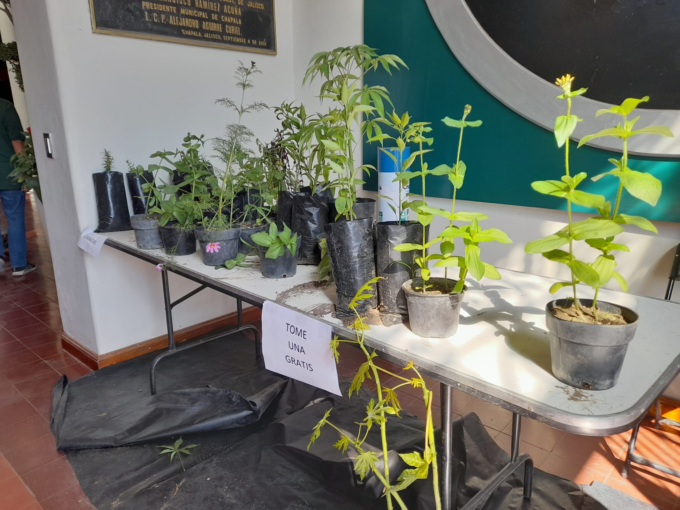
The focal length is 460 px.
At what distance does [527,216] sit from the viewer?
6.89ft

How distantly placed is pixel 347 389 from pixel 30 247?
4.91 meters

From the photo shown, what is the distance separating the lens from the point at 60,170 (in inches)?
95.7

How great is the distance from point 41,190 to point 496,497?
2790 millimetres

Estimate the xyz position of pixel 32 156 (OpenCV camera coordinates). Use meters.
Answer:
(-2.22, -0.71, 3.28)

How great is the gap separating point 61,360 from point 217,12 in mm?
2269

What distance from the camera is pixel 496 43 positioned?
2.05 meters

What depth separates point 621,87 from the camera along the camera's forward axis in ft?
5.82

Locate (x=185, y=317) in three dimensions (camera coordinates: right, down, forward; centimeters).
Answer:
(-99, 40, 293)

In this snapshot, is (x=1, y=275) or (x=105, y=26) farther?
(x=1, y=275)

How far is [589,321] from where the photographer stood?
2.75 ft

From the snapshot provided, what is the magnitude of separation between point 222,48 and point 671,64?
7.47ft

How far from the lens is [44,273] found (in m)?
4.49

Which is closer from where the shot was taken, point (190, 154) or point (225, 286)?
point (225, 286)

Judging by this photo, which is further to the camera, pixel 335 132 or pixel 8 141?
pixel 8 141

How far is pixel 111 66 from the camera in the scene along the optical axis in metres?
2.38

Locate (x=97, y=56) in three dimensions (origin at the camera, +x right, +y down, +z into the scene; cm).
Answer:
(-123, -101, 232)

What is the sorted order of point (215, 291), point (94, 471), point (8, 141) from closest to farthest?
point (94, 471), point (215, 291), point (8, 141)

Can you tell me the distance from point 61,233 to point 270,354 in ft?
6.50

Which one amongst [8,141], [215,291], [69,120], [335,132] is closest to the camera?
[335,132]

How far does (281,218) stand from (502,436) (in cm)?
132

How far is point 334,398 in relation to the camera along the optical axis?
219cm

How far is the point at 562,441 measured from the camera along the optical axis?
76.3 inches
